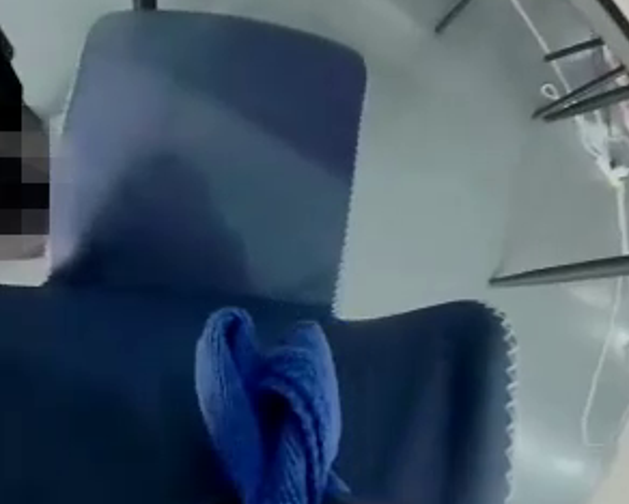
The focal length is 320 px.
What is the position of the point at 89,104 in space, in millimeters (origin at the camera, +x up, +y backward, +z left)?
(196, -353, 269)

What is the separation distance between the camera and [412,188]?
0.929 m

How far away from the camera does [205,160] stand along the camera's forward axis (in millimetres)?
386

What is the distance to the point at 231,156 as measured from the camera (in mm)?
395

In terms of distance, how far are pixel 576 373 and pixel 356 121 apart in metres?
1.441

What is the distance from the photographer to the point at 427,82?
0.962 metres

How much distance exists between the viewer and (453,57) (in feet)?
3.266

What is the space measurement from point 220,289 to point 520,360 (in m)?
1.140

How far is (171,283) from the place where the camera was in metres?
0.365

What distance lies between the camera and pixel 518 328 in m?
1.032

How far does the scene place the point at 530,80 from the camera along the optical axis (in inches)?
42.83

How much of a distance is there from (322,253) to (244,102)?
0.696ft

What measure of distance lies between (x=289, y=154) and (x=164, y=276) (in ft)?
0.700

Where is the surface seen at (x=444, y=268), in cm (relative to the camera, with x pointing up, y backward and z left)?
(-3.8, -95.0, -38.7)

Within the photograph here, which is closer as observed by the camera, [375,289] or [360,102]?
[360,102]

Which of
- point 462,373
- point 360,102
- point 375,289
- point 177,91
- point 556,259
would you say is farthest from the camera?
point 556,259

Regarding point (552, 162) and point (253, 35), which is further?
point (552, 162)

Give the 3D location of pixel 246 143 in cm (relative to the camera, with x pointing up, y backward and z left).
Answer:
(13.5, -40.1, 8.1)

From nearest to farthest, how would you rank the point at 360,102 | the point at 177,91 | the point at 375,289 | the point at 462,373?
the point at 462,373, the point at 177,91, the point at 360,102, the point at 375,289

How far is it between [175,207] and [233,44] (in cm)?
22.9

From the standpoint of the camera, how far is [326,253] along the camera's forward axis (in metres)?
0.419

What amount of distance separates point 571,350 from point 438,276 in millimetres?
784
